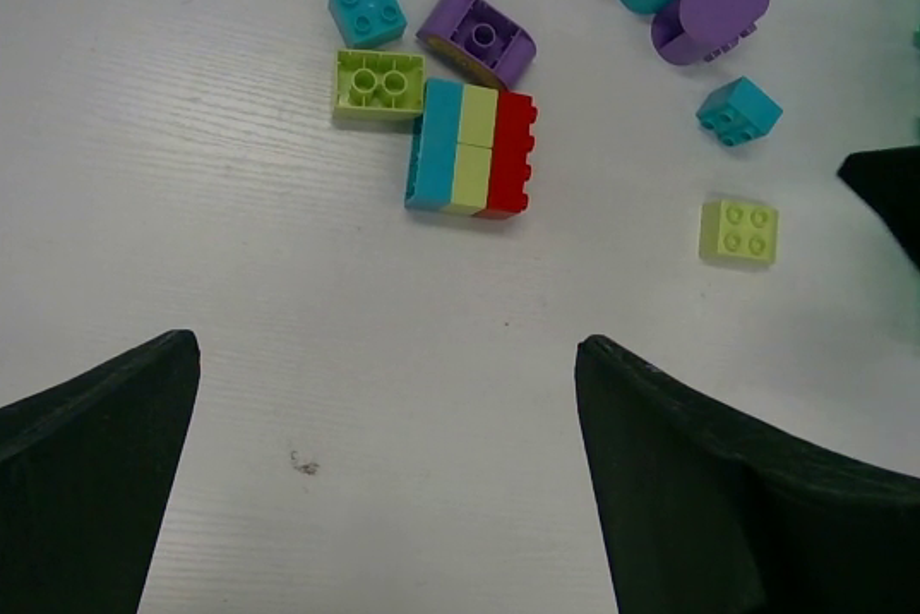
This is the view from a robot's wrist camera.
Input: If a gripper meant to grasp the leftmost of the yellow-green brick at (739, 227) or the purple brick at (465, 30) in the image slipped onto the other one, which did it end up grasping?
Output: the yellow-green brick
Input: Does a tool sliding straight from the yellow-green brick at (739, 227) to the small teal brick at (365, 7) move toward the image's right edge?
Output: no
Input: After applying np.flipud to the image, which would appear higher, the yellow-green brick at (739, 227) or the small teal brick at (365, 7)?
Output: the yellow-green brick
